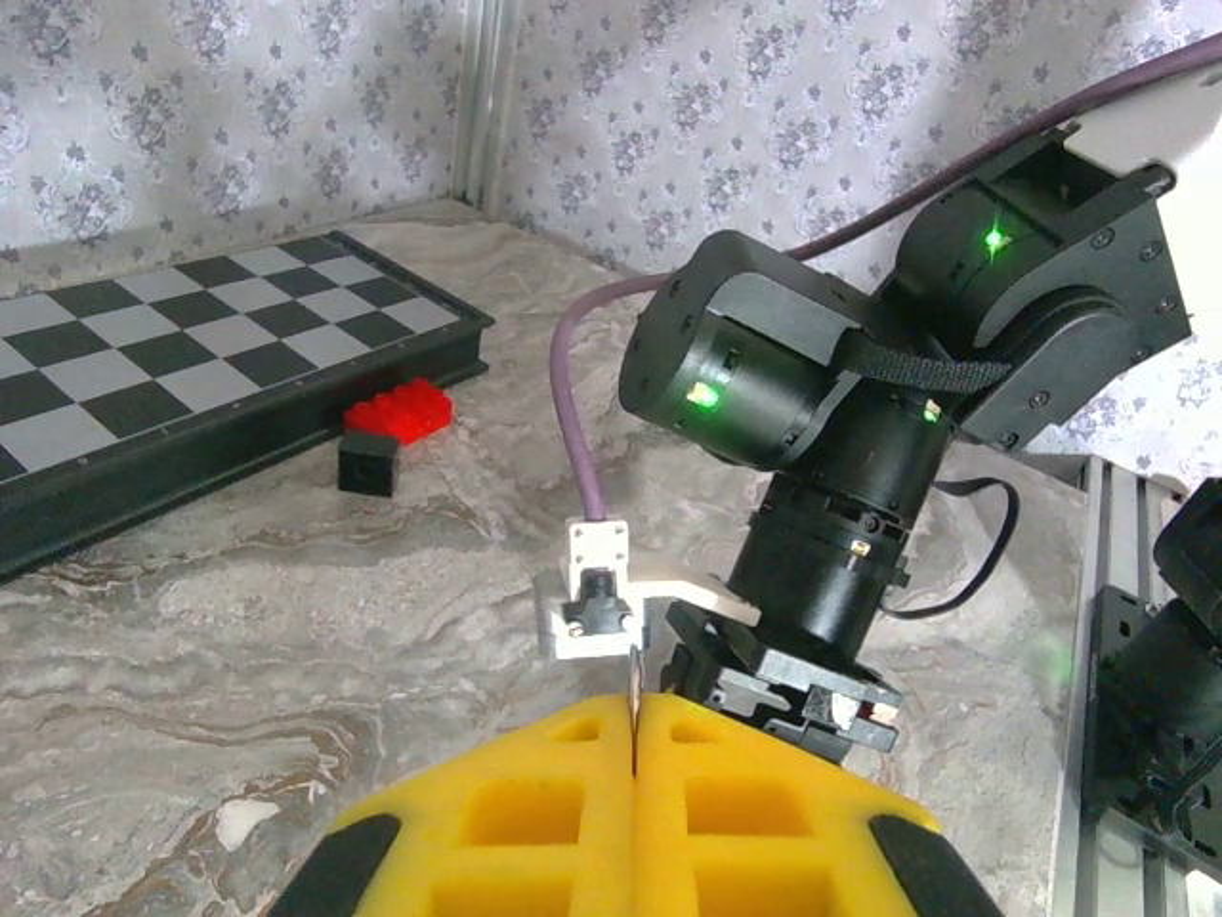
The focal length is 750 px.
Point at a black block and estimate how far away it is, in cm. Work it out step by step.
Pixel: (367, 453)
Opposite edges: (365, 492), (370, 433)
Apparent span = sqrt((370 - 365)**2 + (492 - 433)**2) = 59 px
Physical span ~ 3.4 cm
Distance = focal length * physical span / apparent span = 750 * 3.4 / 59 = 43.2 cm
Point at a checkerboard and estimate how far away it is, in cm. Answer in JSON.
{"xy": [107, 362], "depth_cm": 41.7}
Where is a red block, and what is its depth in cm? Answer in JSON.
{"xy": [409, 411], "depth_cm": 47.5}
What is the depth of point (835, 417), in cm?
26.4
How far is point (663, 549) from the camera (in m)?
0.458
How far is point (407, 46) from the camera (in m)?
0.747
